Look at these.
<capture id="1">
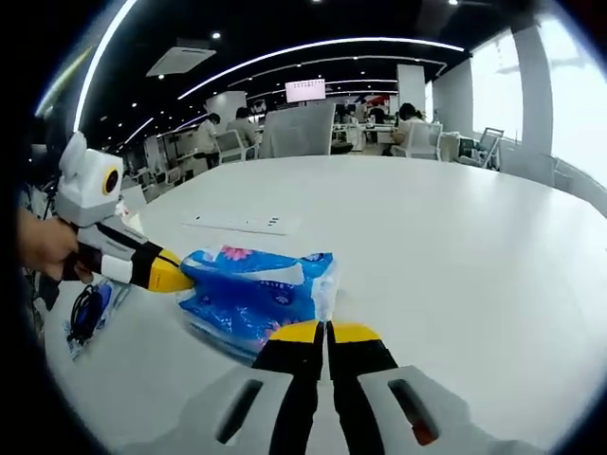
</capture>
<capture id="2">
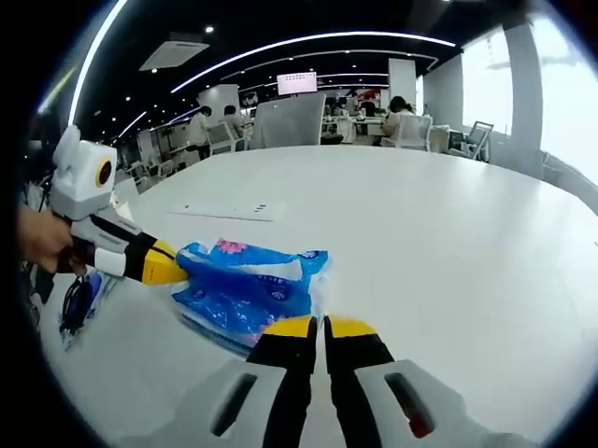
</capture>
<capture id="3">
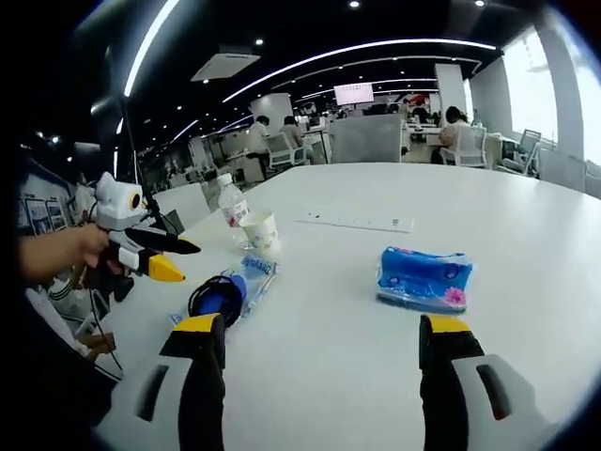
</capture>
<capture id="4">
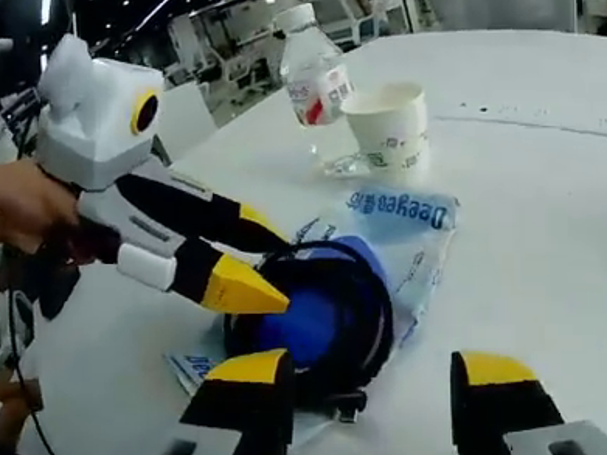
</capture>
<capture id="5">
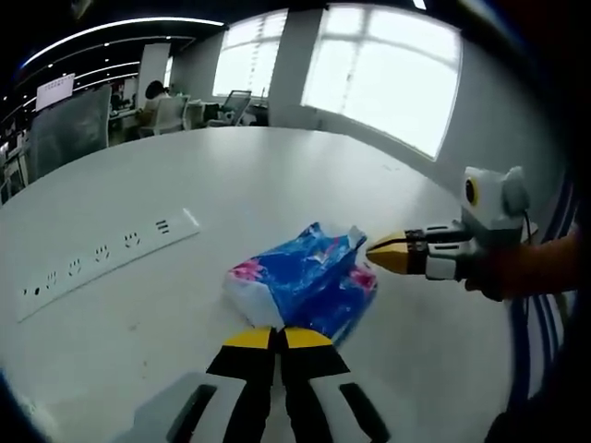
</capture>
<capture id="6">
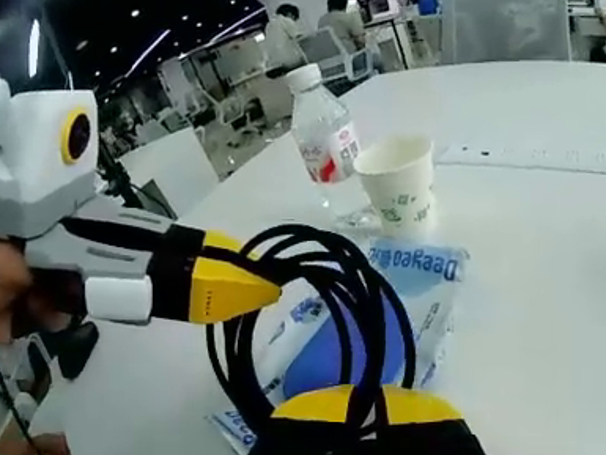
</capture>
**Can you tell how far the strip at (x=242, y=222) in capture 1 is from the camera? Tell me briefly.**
Depth: 36 centimeters.

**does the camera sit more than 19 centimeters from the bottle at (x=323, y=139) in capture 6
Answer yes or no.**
Yes

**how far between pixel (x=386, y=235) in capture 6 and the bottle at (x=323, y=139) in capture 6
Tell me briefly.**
approx 12 centimeters

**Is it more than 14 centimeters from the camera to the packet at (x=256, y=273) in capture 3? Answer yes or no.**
Yes

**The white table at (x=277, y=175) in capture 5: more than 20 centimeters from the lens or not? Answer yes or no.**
Yes

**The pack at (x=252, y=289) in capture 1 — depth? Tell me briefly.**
It's about 14 centimeters away.

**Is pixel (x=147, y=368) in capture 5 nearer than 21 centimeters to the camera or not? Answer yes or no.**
Yes

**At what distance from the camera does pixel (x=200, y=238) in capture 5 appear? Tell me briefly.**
It's 21 centimeters away.

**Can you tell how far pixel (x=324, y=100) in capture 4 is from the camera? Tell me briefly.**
I'd estimate 29 centimeters.

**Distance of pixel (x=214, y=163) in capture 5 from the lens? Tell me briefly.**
Looks like 37 centimeters.

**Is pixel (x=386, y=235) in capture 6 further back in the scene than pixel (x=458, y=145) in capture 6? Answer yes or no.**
No

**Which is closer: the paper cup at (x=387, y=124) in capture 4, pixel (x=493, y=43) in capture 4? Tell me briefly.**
That would be the paper cup at (x=387, y=124) in capture 4.

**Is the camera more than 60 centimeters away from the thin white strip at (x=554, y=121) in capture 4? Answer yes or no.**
No

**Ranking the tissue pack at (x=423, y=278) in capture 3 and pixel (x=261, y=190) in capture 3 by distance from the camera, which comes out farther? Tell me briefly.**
The farther one is pixel (x=261, y=190) in capture 3.

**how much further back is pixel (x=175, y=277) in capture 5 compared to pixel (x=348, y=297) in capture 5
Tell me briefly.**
Something like 3 centimeters.

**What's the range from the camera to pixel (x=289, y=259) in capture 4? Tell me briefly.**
Looks like 25 centimeters.

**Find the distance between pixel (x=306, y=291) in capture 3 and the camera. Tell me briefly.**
Pixel (x=306, y=291) in capture 3 sits about 31 centimeters away.

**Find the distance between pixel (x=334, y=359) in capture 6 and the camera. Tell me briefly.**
I'd say 23 centimeters.

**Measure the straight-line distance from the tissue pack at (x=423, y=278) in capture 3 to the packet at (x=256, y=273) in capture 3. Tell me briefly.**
About 28 centimeters apart.

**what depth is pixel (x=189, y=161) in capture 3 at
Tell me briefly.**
I'd estimate 463 centimeters.

